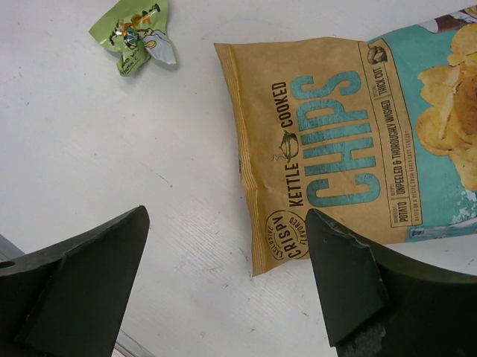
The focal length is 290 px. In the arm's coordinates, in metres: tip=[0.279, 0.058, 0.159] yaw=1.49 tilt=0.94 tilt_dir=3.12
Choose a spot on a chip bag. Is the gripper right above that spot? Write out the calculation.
Chip bag: at (356, 130)
Spot straight below the gripper: (242, 207)
Offset right in the image ≈ 0.088 m
Offset up in the image ≈ 0.059 m
Image right, in the arm's axes = (cos(yaw), sin(yaw)) = (cos(1.49), sin(1.49)) = (0.081, 0.997)
Image up, in the arm's axes = (-sin(yaw), cos(yaw)) = (-0.997, 0.081)
Move = offset right × image right + offset up × image up = 0.088 × (0.081, 0.997) + 0.059 × (-0.997, 0.081) = (-0.052, 0.093) m
Target = tip + move = (0.279, 0.058) + (-0.052, 0.093) = (0.227, 0.151) m
Distance to move = √((-0.052)² + 0.093²) = 0.107 m
Lined up (within 0.02 m)? 0.107 ≥ 0.02, so no
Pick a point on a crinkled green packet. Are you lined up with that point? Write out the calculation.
Crinkled green packet: at (131, 29)
Spot straight below the gripper: (242, 207)
Offset right in the image ≈ -0.105 m
Offset up in the image ≈ 0.166 m
Image right, in the arm's axes = (cos(yaw), sin(yaw)) = (cos(1.49), sin(1.49)) = (0.081, 0.997)
Image up, in the arm's axes = (-sin(yaw), cos(yaw)) = (-0.997, 0.081)
Move = offset right × image right + offset up × image up = -0.105 × (0.081, 0.997) + 0.166 × (-0.997, 0.081) = (-0.174, -0.091) m
Target = tip + move = (0.279, 0.058) + (-0.174, -0.091) = (0.105, -0.033) m
Distance to move = √((-0.174)² + (-0.091)²) = 0.196 m
Lined up (within 0.02 m)? 0.196 ≥ 0.02, so no
